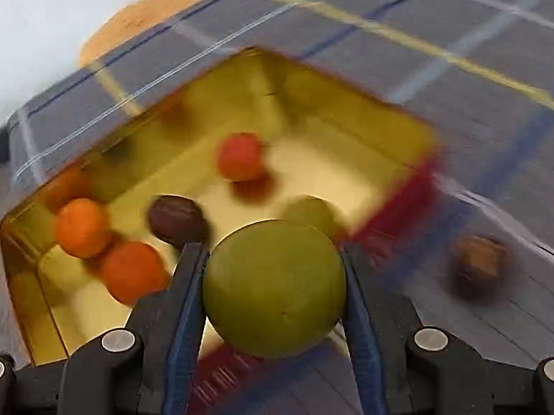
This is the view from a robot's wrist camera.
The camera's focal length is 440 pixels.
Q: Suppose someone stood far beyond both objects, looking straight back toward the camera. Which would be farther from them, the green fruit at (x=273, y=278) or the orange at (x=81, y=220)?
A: The green fruit.
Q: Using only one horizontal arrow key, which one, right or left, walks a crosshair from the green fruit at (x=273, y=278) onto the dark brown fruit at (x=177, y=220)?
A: Left.
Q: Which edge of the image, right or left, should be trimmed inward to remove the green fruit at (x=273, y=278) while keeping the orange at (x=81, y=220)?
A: Right.
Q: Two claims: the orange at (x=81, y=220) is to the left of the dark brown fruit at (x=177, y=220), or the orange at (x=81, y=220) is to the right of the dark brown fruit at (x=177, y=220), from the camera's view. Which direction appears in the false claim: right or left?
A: Right.
